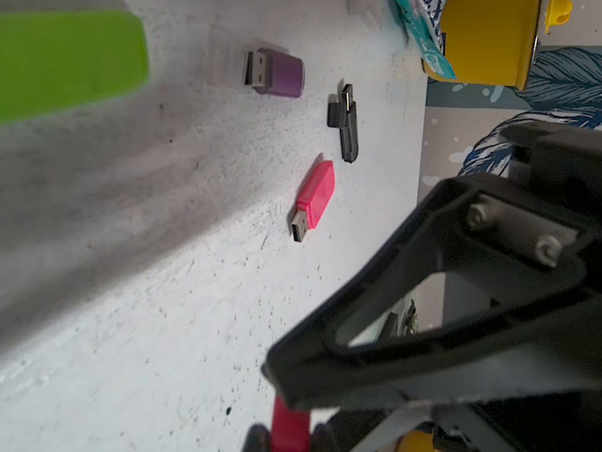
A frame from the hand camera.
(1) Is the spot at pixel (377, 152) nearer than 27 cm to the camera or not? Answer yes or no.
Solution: no
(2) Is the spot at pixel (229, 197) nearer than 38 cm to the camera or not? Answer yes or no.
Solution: yes
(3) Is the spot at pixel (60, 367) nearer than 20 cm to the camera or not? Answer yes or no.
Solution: yes
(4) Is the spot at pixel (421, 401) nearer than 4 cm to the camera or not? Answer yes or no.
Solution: no
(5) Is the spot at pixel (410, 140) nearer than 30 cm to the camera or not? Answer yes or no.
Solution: no
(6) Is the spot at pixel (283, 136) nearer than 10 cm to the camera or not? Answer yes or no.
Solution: no
